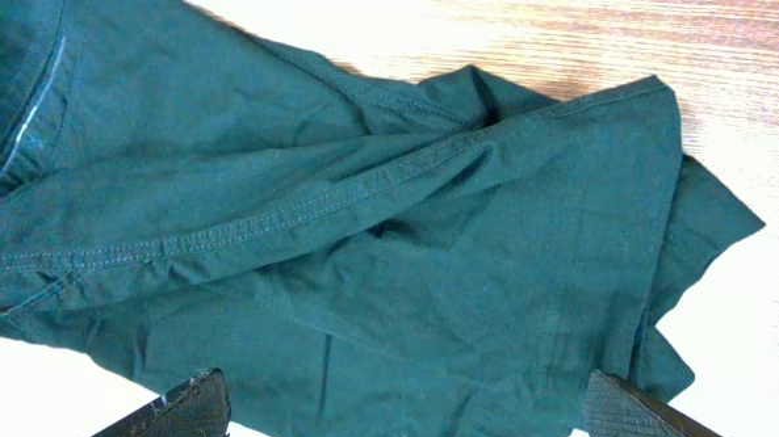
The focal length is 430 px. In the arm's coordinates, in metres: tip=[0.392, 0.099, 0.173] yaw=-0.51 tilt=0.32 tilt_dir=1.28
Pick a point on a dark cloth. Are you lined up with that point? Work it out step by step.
Dark cloth: pixel (407, 248)
Where the gripper would land: (436, 264)
Error right in the picture ≈ -0.017 m
Error up in the picture ≈ 0.009 m
Picture right, in the arm's axes = (cos(yaw), sin(yaw)) = (cos(-0.51), sin(-0.51)) = (0.873, -0.488)
Picture up, in the arm's axes = (-sin(yaw), cos(yaw)) = (0.488, 0.873)
Move = error right × picture right + error up × picture up = -0.017 × (0.873, -0.488) + 0.009 × (0.488, 0.873) = (-0.010, 0.016) m
New position = tip + move = (0.392, 0.099) + (-0.010, 0.016) = (0.382, 0.115) m
Distance to move = √((-0.010)² + 0.016²) = 0.019 m
Lined up (within 0.02 m)? 0.019 < 0.02, so yes
